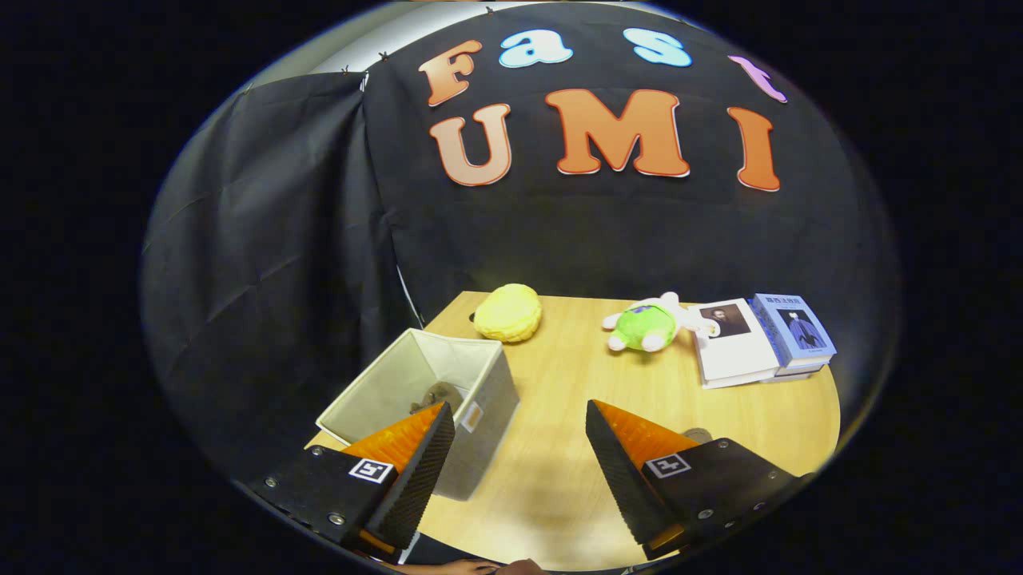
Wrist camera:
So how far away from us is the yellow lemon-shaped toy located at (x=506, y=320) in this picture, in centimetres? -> Approx. 56.9 centimetres.
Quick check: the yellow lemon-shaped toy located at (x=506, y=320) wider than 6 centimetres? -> Yep.
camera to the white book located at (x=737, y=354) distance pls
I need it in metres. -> Approx. 0.359 metres.
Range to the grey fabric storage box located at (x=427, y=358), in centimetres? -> Approx. 46.9 centimetres.
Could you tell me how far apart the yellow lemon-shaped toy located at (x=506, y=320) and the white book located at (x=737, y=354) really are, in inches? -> Approx. 19.6 inches.
